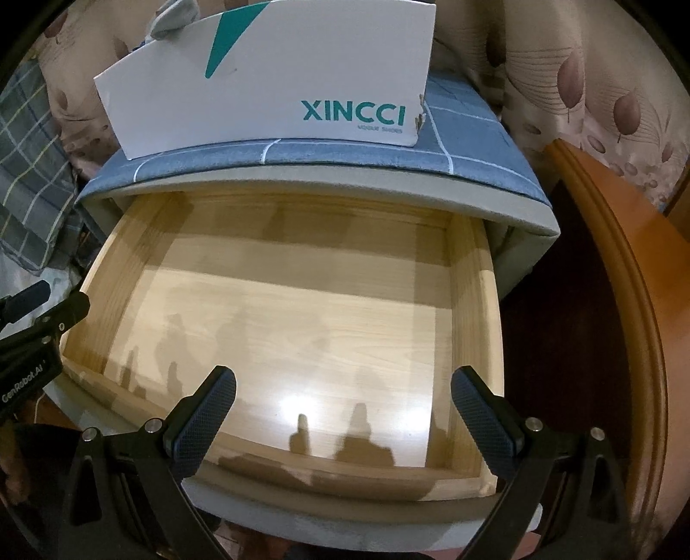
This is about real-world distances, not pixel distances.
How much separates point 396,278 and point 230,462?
231mm

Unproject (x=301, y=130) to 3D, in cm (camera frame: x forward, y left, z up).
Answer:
(16.4, 3.0, 11.6)

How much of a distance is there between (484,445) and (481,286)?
0.151 meters

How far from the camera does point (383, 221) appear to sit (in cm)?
32.1

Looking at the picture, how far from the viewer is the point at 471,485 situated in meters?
0.126

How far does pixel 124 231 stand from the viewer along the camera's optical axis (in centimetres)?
23.5

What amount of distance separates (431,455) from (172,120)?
0.361 metres

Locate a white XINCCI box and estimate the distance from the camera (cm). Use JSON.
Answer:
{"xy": [267, 86], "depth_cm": 13.3}

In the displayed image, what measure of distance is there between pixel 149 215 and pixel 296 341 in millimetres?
262

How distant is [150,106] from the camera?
0.136 metres

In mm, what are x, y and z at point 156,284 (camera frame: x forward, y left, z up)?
(273, 233, 9)

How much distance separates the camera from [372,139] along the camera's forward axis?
0.166 meters

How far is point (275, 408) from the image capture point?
0.213 m

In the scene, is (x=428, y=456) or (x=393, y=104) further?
(x=428, y=456)

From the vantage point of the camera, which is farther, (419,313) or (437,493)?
(419,313)

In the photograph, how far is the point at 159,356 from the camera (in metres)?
0.230

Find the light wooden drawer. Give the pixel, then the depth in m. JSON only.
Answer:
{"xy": [478, 301], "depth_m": 0.197}

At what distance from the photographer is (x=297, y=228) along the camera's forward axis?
0.313m

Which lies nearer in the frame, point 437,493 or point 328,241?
point 437,493

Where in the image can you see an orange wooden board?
(625, 280)
